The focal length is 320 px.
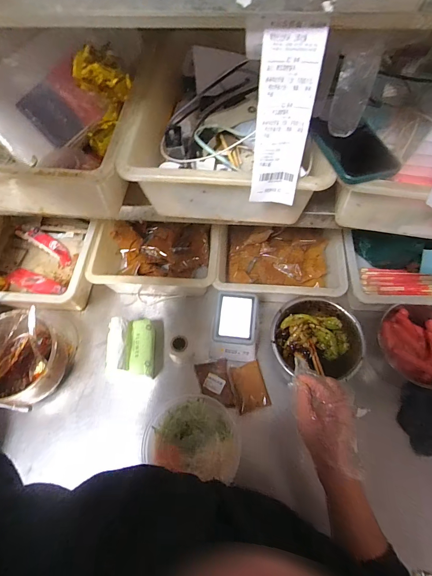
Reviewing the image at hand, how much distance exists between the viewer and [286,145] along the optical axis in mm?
348

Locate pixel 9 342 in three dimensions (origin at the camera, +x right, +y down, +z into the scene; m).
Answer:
(-0.416, 0.110, 0.649)

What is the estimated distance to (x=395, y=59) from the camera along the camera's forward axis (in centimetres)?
50.9

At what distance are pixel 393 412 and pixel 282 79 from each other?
2.148 feet

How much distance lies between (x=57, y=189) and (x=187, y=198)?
18.1 centimetres

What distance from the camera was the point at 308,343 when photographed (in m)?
0.694

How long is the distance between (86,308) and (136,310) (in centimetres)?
12.5

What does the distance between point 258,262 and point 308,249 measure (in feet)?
0.402

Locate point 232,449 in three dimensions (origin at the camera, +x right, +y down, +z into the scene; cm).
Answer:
(3.0, 28.3, 56.8)

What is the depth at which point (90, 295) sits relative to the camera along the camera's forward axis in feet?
2.592

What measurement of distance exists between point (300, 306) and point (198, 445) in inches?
14.18

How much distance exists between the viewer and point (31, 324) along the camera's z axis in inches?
25.55

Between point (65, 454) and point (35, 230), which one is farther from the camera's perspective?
point (35, 230)

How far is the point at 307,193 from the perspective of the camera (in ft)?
1.431

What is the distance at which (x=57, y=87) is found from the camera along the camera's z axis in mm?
511

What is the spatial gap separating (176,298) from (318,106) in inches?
19.77

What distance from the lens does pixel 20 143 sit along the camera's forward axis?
52.4cm

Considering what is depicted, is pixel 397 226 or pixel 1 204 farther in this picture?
pixel 1 204

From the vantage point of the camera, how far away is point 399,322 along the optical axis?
2.207 ft

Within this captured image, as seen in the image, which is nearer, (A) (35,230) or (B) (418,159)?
(B) (418,159)

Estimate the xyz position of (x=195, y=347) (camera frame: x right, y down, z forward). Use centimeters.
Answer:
(-4.4, 13.0, 70.9)

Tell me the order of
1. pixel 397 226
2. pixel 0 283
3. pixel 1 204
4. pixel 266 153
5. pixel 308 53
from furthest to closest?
pixel 0 283
pixel 1 204
pixel 397 226
pixel 266 153
pixel 308 53

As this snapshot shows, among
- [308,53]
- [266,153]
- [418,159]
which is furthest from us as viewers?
[418,159]
